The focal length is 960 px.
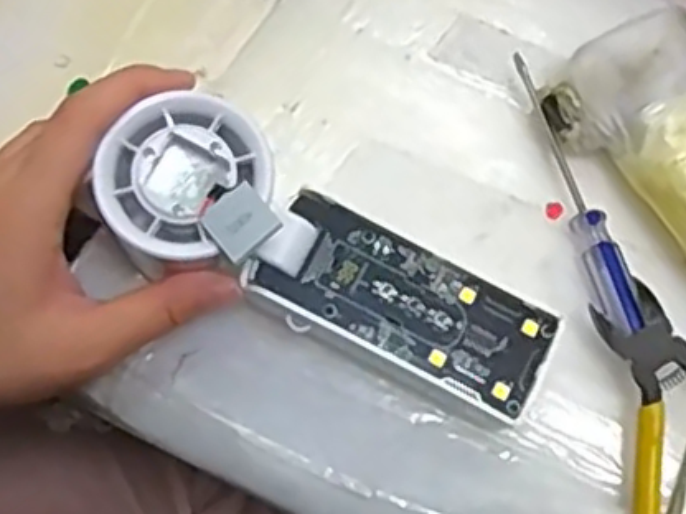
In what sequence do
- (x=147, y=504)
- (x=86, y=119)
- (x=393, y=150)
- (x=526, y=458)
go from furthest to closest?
1. (x=147, y=504)
2. (x=393, y=150)
3. (x=526, y=458)
4. (x=86, y=119)

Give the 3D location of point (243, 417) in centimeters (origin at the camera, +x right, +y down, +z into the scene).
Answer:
(-3.6, 5.8, 34.5)

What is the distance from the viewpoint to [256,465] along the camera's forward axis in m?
0.34

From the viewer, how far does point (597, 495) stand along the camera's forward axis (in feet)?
1.12

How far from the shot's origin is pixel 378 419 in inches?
13.74

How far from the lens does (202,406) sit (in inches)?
13.64

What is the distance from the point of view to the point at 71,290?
32.0 centimetres

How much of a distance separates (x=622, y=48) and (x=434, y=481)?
0.17 meters

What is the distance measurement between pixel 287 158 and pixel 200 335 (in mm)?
76

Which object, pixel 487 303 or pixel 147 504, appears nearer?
pixel 487 303

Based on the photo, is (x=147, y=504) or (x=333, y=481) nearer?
(x=333, y=481)

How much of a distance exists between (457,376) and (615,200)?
0.331 feet

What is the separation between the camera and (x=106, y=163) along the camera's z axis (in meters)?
0.32

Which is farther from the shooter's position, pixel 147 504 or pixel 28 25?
pixel 147 504

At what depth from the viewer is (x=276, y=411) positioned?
0.35 metres

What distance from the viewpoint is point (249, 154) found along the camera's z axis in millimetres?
321

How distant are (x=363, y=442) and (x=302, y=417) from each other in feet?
0.08

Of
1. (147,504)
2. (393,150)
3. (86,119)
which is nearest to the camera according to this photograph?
(86,119)

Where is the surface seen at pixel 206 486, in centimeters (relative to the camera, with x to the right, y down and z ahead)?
(-9.9, 16.7, 69.9)

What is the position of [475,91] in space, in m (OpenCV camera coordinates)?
(0.054, -0.067, 0.388)

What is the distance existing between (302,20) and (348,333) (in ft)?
0.48

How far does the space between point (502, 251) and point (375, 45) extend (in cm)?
10.2

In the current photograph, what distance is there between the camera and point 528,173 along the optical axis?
375 mm
